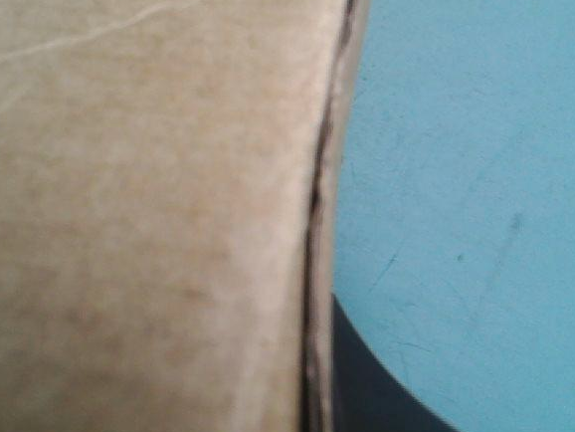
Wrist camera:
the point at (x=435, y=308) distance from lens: 271 mm
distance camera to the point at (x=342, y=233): 273 mm
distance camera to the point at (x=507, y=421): 267 mm
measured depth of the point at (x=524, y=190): 276 mm
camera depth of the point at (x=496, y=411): 267 mm
